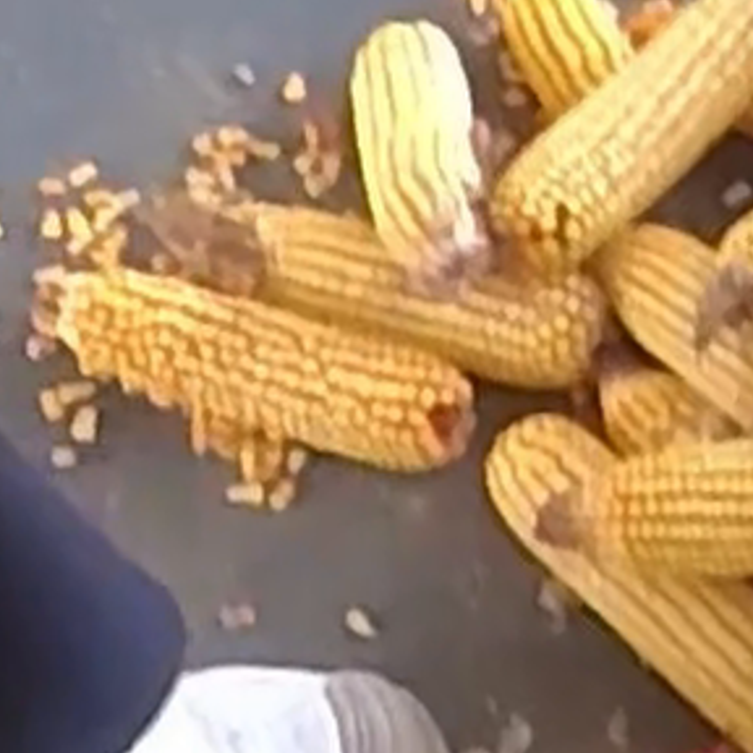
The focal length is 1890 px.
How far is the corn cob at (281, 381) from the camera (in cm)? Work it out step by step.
Opposite edges: (39, 299), (474, 423)
Actual span ≈ 18.1 cm
Apparent span = √((474 - 39)² + (423 - 299)²) = 452 px
Distance = focal length · actual span / apparent span = 1890 · 18.1 / 452 = 75.7 cm
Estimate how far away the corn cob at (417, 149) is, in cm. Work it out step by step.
Opposite edges: (398, 21), (438, 279)
Actual span ≈ 10.9 cm
Apparent span = √((438 - 398)² + (279 - 21)²) = 261 px
Distance = focal length · actual span / apparent span = 1890 · 10.9 / 261 = 78.9 cm
